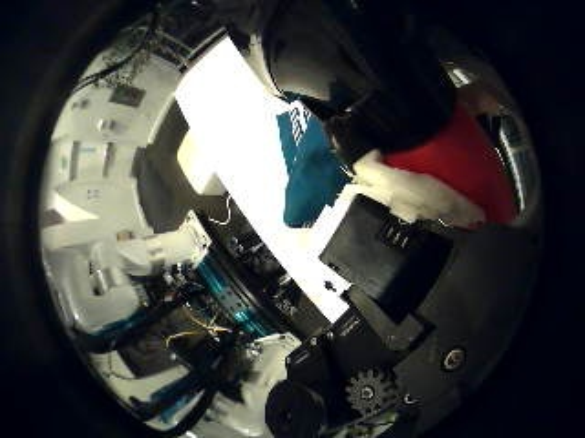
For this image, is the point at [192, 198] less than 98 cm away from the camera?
no
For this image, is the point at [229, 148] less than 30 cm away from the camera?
no
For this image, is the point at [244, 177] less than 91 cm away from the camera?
yes
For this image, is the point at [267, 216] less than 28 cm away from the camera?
no
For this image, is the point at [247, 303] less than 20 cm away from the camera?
no
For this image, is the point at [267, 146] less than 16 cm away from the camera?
no
